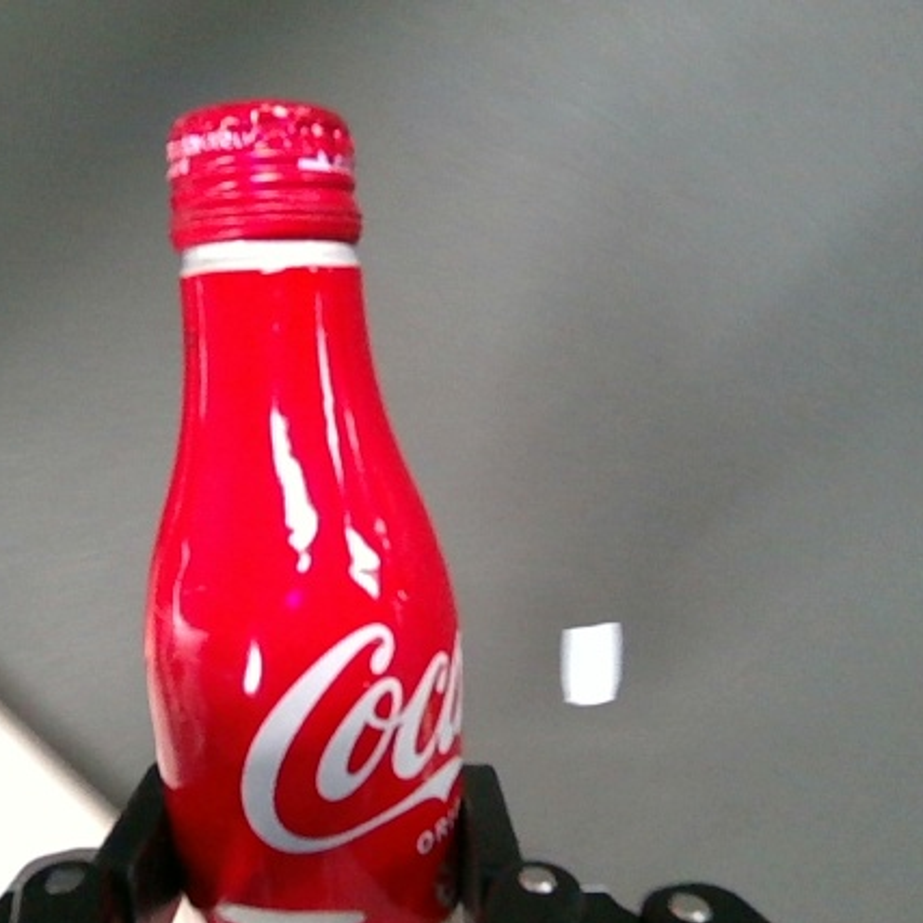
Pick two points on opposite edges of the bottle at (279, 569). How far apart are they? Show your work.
Physical size ≈ 4.2 cm
Edge pixels: (152, 573), (444, 566)
Size in pixels = √((444 − 152)² + (573 − 566)²) = 292 px
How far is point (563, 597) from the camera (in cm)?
30.4
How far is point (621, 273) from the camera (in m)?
0.285
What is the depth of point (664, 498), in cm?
29.9
